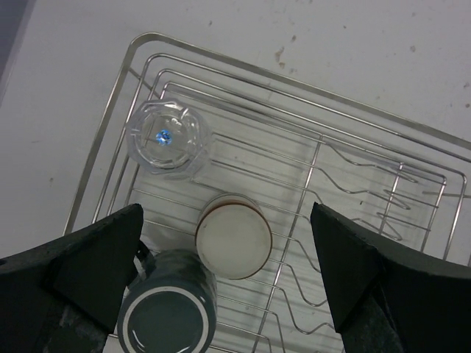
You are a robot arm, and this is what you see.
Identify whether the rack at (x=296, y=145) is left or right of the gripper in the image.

Right

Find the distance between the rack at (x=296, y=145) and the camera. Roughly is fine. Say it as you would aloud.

Thirty-seven centimetres

